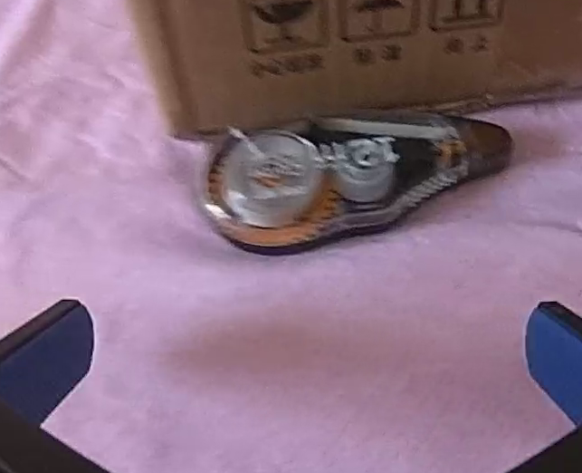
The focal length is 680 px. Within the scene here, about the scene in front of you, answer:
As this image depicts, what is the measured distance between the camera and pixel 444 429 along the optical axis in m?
0.15

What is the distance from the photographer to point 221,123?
0.19m

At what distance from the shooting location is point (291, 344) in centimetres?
16.5

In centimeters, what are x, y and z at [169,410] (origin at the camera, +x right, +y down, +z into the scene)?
(-2.9, 4.2, 15.7)

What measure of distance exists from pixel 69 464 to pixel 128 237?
0.378 ft

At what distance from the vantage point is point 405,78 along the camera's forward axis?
0.18 meters

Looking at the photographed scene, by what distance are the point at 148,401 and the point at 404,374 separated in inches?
2.42

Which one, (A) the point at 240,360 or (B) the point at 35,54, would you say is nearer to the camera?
(A) the point at 240,360

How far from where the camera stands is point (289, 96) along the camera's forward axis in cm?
18.6

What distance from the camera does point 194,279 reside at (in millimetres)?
176

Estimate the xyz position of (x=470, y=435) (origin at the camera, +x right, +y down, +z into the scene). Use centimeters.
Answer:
(4.1, 4.7, 15.0)

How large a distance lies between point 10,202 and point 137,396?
74 mm

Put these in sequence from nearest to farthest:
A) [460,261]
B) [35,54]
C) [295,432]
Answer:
[295,432] < [460,261] < [35,54]

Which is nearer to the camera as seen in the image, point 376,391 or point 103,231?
point 376,391

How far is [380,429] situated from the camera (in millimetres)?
152

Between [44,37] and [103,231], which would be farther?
[44,37]

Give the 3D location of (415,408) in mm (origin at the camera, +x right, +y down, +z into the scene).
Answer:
(29, 41, 155)

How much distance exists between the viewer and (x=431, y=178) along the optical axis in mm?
180

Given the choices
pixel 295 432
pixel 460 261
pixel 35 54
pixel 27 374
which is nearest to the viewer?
pixel 27 374

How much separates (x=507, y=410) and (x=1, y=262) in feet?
0.46

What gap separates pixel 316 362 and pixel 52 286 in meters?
0.07

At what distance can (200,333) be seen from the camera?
16.8cm
